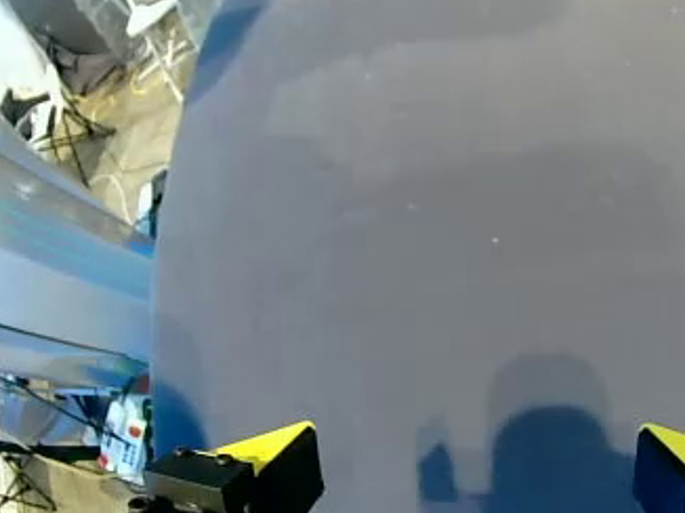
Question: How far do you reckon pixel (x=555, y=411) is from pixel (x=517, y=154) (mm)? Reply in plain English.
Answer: In the real scene, pixel (x=555, y=411) and pixel (x=517, y=154) are separated by 169 mm, point to point.

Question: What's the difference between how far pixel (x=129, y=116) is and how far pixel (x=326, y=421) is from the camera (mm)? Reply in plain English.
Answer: How much farther pixel (x=129, y=116) is than pixel (x=326, y=421) from the camera: 1767 mm.

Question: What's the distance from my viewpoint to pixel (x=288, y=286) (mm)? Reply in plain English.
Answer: The z-distance from the camera to pixel (x=288, y=286) is 321 mm.

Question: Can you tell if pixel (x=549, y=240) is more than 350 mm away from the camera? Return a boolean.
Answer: False

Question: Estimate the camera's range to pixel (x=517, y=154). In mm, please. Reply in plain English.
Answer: Pixel (x=517, y=154) appears at a camera distance of 275 mm.

